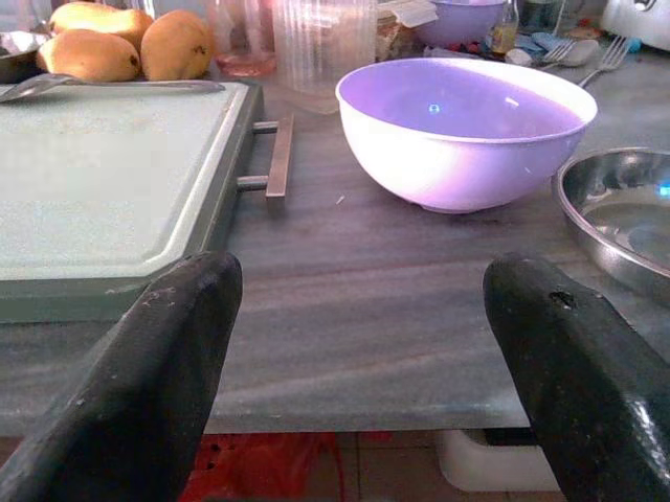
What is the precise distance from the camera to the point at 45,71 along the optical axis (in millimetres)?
452

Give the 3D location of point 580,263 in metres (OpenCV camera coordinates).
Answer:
(0.125, 0.007, 0.214)

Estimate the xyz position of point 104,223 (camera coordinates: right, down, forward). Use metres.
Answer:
(-0.115, -0.013, 0.210)

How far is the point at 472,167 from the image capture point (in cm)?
19.5

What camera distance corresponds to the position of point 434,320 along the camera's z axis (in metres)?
0.18

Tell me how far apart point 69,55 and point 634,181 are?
47.3cm

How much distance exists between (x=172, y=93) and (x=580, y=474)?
395mm

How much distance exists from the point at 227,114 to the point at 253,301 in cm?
19.1

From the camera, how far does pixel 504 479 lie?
77.0 cm

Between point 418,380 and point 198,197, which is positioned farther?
point 198,197

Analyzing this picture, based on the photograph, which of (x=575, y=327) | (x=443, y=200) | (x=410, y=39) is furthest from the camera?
(x=410, y=39)

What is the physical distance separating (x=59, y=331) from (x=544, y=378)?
0.615ft

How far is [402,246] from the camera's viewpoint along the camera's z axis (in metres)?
0.23

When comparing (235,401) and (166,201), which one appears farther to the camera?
(166,201)

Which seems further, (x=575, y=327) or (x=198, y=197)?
(x=198, y=197)

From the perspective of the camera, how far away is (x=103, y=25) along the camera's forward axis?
44.5 centimetres

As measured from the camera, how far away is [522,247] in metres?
0.22

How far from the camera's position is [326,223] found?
0.24 m

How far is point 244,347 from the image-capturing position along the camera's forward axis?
0.569 ft

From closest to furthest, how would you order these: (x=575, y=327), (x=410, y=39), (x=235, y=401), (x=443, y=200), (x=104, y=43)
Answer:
1. (x=575, y=327)
2. (x=235, y=401)
3. (x=443, y=200)
4. (x=104, y=43)
5. (x=410, y=39)

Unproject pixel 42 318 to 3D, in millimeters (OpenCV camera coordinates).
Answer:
(-125, 29, 180)

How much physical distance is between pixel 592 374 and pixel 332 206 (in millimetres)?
205

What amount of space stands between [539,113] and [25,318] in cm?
29.0
